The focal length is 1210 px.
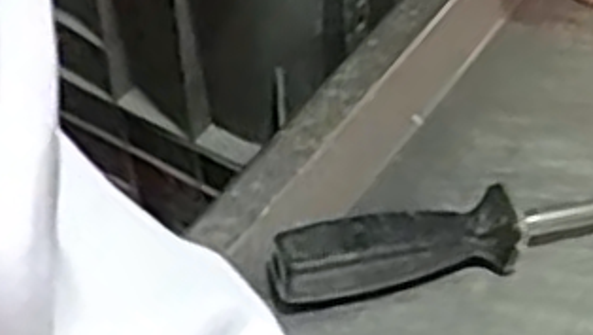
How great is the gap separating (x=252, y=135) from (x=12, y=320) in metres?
0.550

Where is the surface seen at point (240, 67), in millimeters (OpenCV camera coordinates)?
(-33, -59, 716)

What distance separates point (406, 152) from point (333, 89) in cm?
5.5

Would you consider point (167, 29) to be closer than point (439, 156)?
No

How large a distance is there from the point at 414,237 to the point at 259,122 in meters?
0.196

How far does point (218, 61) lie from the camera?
71.9 cm

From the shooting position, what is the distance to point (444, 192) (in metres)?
0.632

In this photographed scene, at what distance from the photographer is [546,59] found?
72.7 centimetres

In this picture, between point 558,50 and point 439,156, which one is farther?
point 558,50

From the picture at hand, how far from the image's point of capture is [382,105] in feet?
2.228

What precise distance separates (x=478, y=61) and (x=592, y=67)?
0.068 meters

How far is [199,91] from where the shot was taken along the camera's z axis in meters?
0.746

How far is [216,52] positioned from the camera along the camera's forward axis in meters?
0.713

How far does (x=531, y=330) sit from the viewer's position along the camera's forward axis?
57.7 centimetres

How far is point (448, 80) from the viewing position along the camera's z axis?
0.688 m

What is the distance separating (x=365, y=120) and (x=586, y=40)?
16.6cm

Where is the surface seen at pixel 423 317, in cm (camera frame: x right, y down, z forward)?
(6.2, 7.2, 58.5)

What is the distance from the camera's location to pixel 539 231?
610mm

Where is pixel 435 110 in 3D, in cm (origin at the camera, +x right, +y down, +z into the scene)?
(7.8, -3.2, 67.5)

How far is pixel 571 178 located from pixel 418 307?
0.386 feet
